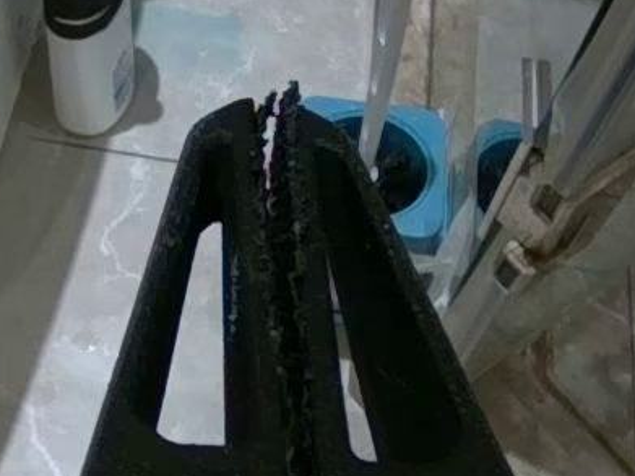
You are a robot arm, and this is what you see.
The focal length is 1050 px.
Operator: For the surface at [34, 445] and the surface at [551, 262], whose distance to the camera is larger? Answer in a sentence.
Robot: The farther one is the surface at [34, 445].
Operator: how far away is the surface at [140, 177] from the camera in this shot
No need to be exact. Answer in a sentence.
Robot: Its depth is about 80 cm.
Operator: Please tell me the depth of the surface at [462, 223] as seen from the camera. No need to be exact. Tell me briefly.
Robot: 61 cm.
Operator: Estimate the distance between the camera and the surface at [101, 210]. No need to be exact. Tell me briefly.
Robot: About 78 cm.
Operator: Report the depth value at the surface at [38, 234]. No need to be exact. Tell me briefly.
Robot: Roughly 76 cm from the viewpoint.
